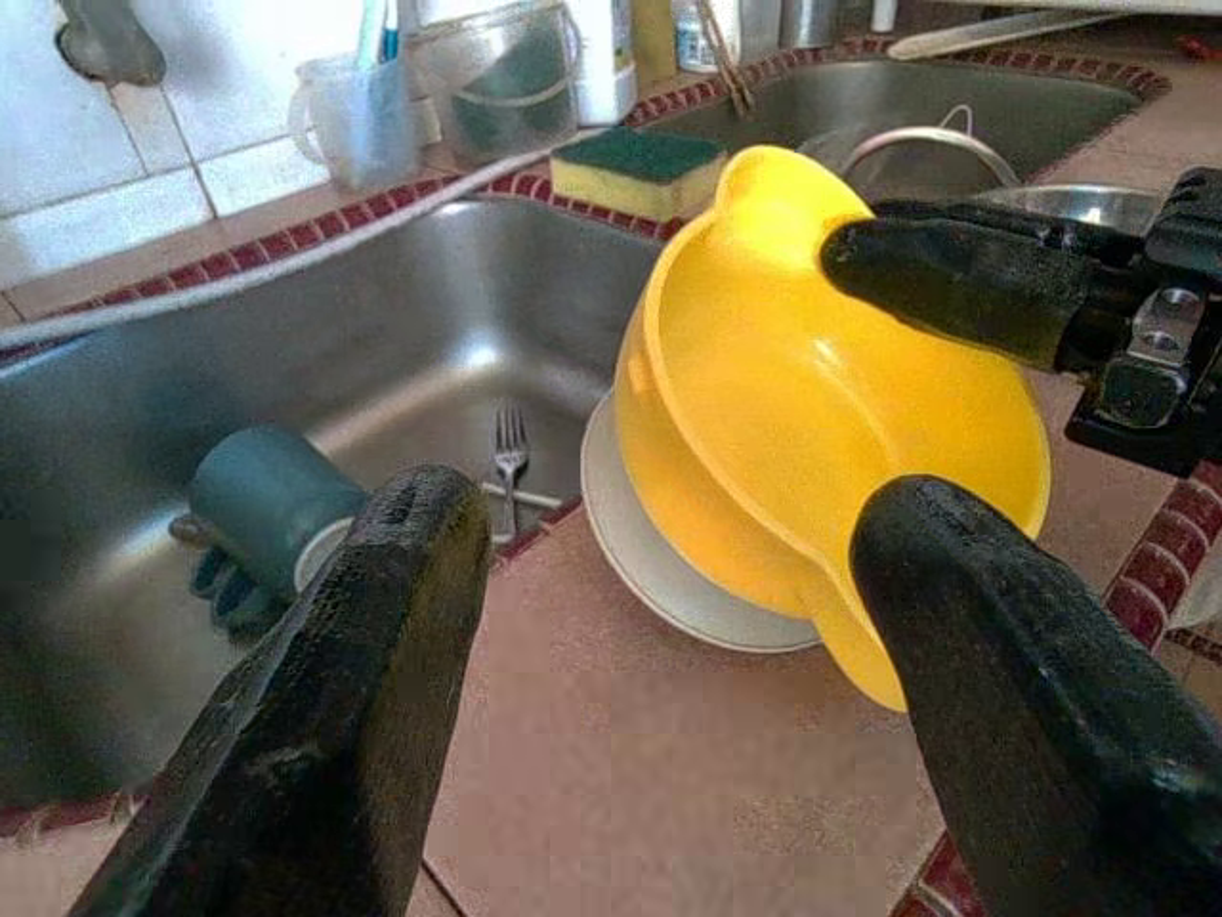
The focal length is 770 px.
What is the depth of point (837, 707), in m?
0.197
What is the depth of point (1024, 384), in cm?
20.7
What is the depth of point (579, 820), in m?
0.180
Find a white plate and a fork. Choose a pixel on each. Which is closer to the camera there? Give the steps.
White plate: at (652, 568), depth: about 21.5 cm
Fork: at (510, 449), depth: about 54.0 cm
Compare the depths: 21.5 < 54.0
Closer: white plate
